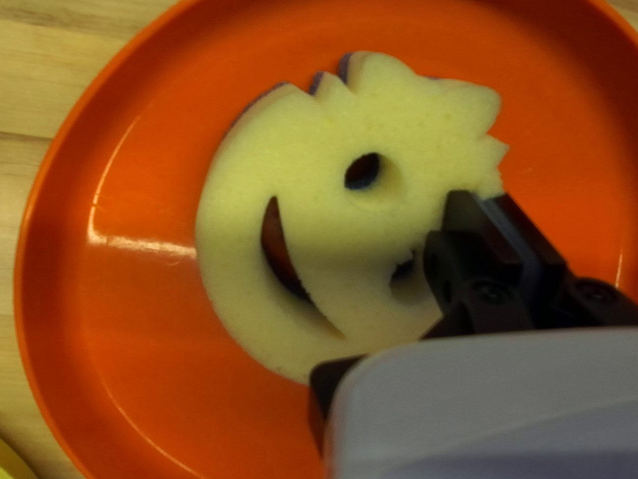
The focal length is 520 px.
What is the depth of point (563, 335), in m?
0.081
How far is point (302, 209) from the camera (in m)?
0.160
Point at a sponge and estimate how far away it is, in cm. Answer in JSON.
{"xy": [309, 174], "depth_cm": 15.7}
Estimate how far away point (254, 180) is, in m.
0.158
